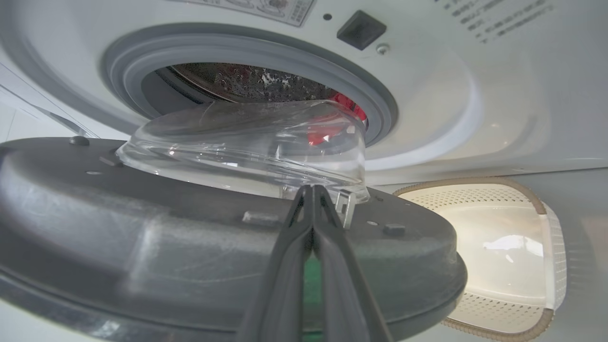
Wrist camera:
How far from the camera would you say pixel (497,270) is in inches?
16.8 inches
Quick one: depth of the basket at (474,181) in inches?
14.2 inches
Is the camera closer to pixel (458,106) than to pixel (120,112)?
Yes
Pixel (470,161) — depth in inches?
12.1 inches
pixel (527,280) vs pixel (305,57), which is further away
Pixel (527,280)
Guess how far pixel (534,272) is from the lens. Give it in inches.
14.9 inches
